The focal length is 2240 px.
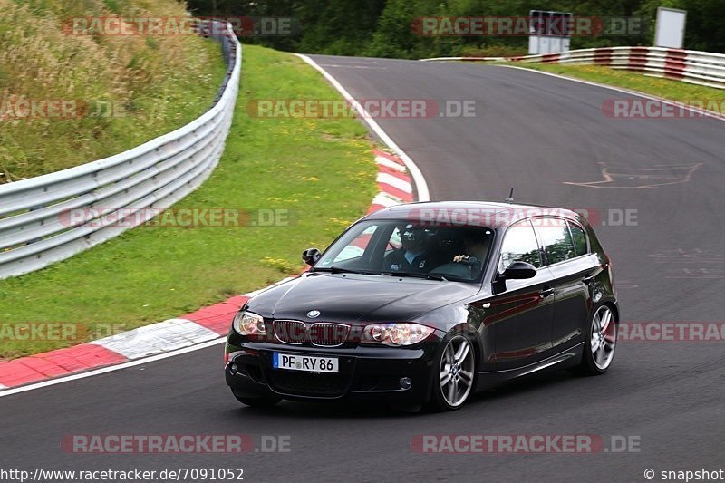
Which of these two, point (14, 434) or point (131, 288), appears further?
point (131, 288)

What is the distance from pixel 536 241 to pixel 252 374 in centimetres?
369

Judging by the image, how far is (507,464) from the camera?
1297 centimetres

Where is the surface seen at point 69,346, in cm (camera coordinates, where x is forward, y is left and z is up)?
(1998, 262, -94)

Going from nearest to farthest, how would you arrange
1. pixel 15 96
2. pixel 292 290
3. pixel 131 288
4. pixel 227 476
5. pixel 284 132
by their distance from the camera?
pixel 227 476, pixel 292 290, pixel 131 288, pixel 15 96, pixel 284 132

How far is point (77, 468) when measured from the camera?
42.1 ft

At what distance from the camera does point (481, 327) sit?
1608 centimetres

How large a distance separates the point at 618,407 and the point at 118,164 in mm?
13562

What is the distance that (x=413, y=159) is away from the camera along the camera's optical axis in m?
42.9

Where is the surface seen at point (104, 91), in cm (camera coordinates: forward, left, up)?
(4050, 467, 272)

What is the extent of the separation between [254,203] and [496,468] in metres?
21.5

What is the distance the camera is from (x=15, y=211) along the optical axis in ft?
82.5

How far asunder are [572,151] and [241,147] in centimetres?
713

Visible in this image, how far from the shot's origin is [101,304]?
2256 centimetres

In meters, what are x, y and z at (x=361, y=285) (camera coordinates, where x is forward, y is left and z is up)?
(16.20, 0.01, -0.32)

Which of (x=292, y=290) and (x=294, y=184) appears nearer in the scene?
(x=292, y=290)

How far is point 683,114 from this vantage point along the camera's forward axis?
57.1 metres

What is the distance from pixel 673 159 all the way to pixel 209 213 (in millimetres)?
15127

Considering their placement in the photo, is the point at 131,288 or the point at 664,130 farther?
the point at 664,130

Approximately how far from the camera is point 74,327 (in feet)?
68.4

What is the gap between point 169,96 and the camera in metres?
46.4

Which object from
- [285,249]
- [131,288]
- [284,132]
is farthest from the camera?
[284,132]

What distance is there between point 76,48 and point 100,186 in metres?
15.5
